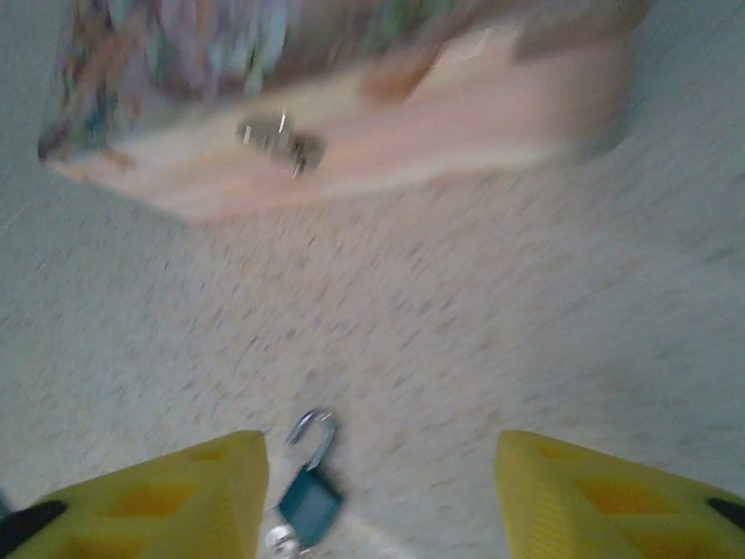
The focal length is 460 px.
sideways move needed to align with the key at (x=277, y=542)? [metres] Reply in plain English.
Around 0.046 m left.
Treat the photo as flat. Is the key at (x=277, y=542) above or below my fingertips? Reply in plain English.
The key at (x=277, y=542) appears below the fingertips in the photo.
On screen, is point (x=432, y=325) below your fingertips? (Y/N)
N.
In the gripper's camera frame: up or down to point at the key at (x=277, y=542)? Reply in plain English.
Down in the wrist-cam view.
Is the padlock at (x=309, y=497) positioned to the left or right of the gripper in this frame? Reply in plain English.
Easy: left.
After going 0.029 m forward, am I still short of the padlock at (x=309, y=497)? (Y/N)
Y
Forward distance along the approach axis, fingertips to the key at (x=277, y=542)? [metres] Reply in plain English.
The key at (x=277, y=542) is 0.066 m ahead.
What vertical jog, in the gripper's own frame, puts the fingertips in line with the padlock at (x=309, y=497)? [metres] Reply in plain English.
0.099 m down relative to the gripper axis.
